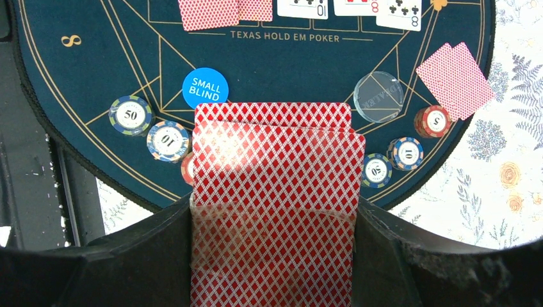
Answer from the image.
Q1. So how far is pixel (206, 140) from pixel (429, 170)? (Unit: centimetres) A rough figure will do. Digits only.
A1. 34

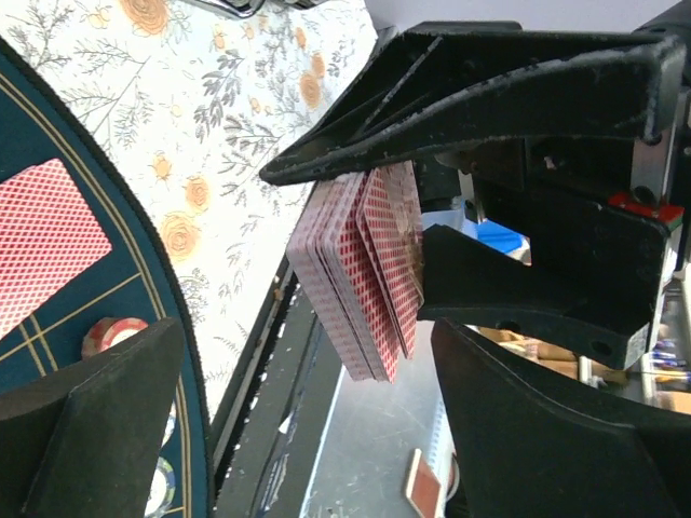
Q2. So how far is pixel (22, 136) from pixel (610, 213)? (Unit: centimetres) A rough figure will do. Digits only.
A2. 28

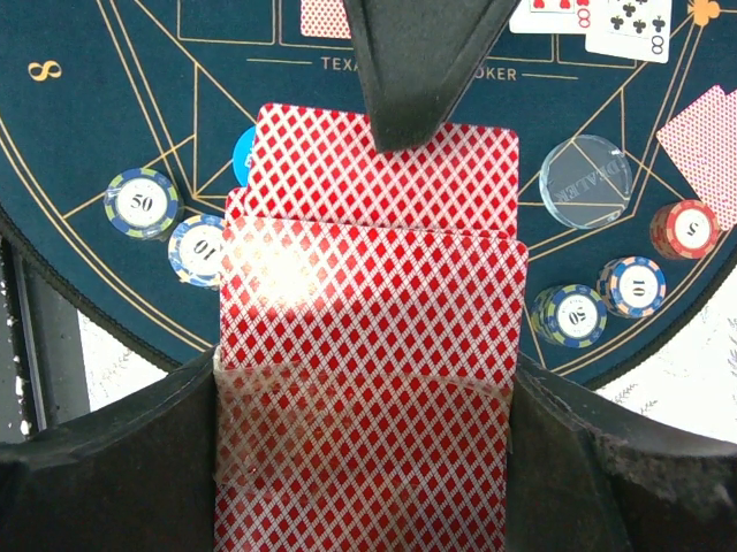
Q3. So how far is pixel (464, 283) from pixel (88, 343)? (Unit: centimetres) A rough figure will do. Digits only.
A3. 28

